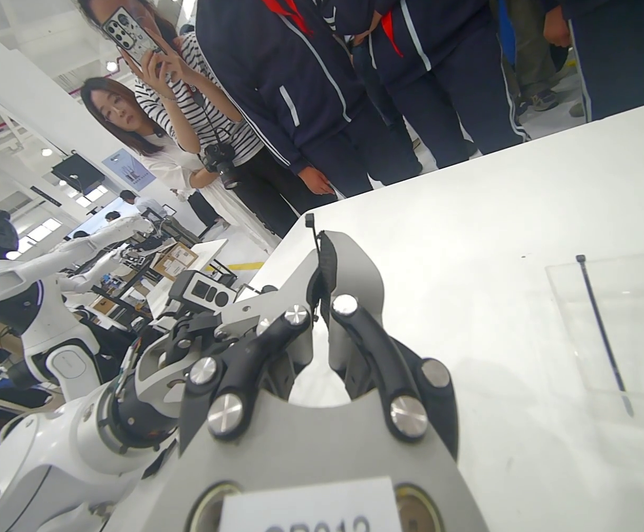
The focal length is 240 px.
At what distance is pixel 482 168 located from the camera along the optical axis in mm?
342

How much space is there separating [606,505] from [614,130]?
14.30 inches

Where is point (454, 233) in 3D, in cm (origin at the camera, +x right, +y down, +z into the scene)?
(18.2, -4.5, 30.2)

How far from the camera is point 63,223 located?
11.035 ft

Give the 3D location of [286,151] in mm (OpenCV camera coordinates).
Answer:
(-123, -406, 809)

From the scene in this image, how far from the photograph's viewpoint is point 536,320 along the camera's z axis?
0.192m

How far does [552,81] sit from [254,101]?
1.597 m

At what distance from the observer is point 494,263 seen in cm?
24.4

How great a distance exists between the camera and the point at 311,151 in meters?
0.823

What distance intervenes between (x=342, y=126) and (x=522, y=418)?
33.53 inches

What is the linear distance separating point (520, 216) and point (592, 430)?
8.13 inches

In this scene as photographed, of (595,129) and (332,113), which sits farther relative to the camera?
(332,113)

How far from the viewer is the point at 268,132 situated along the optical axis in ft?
2.553

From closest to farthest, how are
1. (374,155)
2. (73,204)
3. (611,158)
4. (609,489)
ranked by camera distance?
1. (609,489)
2. (611,158)
3. (374,155)
4. (73,204)

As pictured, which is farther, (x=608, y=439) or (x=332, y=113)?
(x=332, y=113)

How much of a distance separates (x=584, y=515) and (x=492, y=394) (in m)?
0.069

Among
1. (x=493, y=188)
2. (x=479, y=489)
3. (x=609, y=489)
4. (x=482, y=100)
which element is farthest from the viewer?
(x=482, y=100)

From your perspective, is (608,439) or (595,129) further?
(595,129)

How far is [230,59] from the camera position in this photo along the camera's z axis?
66.8cm

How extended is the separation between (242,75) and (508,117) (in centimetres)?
80.2

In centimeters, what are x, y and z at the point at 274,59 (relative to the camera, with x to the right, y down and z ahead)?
(-13.9, -61.1, 65.8)

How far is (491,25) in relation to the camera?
0.507 metres

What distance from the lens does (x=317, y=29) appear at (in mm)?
627
